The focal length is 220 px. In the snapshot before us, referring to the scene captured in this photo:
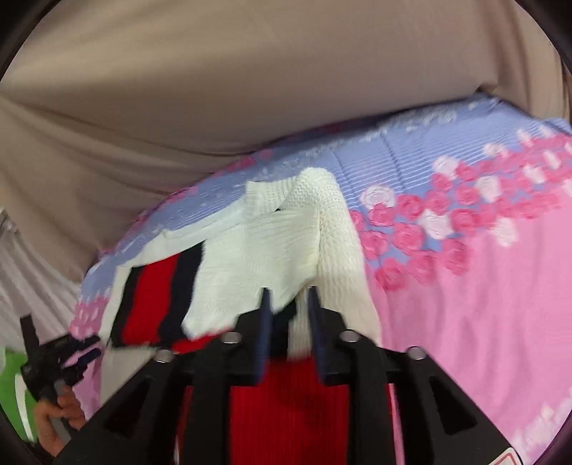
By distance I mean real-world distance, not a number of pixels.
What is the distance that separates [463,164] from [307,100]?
0.238 meters

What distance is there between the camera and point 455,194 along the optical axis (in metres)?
0.178

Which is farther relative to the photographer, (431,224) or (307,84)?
(307,84)

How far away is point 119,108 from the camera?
24.7cm

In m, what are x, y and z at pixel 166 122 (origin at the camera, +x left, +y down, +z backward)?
(0.213, -0.208, -0.307)

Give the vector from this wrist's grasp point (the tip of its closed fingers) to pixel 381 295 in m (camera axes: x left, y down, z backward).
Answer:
(-0.075, 0.008, -0.035)

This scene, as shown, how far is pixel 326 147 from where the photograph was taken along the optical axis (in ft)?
1.043

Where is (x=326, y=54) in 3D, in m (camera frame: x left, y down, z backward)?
(-0.051, -0.241, -0.209)

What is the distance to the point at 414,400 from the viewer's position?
1.96 inches

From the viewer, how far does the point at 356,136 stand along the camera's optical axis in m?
0.300

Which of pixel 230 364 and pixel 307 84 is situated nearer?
pixel 230 364

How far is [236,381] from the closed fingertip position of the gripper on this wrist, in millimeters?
68

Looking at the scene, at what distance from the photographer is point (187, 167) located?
43.0cm

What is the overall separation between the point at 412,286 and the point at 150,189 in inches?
23.41

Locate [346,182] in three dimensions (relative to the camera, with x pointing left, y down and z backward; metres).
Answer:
(-0.070, -0.070, -0.252)

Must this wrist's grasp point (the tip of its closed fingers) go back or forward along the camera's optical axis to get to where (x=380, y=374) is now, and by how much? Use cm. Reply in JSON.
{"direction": "back", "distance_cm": 7.1}

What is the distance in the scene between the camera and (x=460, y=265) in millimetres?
144

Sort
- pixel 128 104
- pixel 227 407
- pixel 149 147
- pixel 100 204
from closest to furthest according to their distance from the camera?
pixel 227 407
pixel 128 104
pixel 149 147
pixel 100 204

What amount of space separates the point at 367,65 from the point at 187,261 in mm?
365

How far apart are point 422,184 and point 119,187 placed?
2.137ft

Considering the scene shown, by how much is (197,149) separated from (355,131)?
29.8 centimetres

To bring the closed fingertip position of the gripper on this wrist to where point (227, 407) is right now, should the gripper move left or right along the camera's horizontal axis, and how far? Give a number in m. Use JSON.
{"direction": "left", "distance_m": 0.019}

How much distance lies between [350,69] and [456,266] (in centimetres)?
27.4

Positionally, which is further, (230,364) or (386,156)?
(386,156)

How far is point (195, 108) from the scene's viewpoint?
0.288 m

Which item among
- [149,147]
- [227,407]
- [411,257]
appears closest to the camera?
[227,407]

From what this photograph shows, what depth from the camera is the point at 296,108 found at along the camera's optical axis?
0.304 metres
